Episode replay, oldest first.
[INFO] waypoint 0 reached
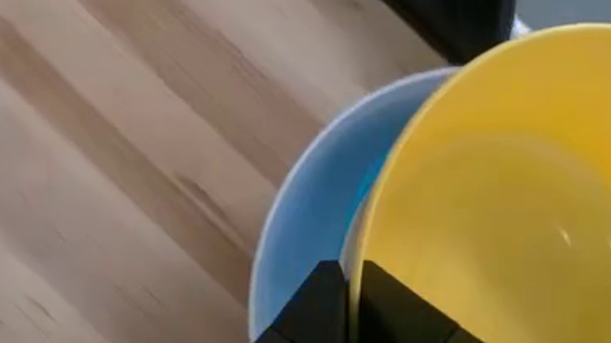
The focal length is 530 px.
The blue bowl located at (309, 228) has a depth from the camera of 6.6 in.
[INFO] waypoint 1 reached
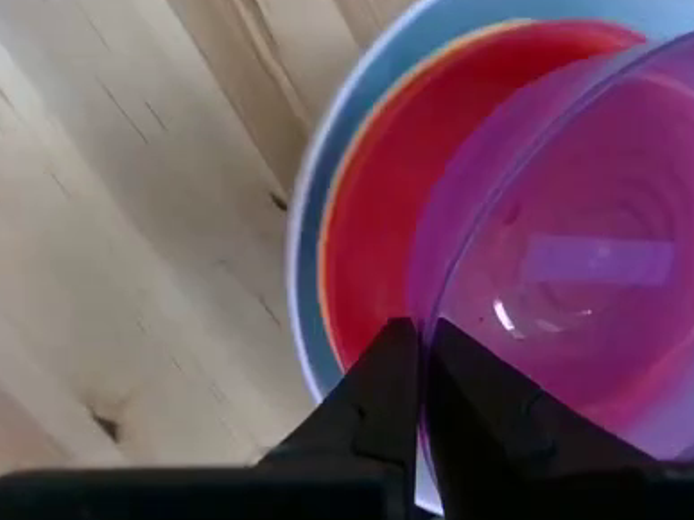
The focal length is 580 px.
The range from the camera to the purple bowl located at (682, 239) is 5.3 in.
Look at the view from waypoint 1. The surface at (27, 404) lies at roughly 7.3 in from the camera.
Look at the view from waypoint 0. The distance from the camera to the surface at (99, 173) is 8.3 in.
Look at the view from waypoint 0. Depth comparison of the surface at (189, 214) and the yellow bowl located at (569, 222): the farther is the surface at (189, 214).
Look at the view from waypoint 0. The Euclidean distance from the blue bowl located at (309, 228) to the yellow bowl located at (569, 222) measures 3.0 in.
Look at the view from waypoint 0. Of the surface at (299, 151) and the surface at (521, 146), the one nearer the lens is the surface at (521, 146).
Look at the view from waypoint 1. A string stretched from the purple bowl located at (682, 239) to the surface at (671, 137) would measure 1.0 in.
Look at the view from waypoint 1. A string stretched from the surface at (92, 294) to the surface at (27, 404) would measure 1.6 in.
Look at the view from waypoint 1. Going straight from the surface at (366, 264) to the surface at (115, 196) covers 3.5 in.
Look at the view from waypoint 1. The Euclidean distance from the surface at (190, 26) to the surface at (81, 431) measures 5.2 in.
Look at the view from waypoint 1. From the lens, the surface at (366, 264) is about 5.3 in away.
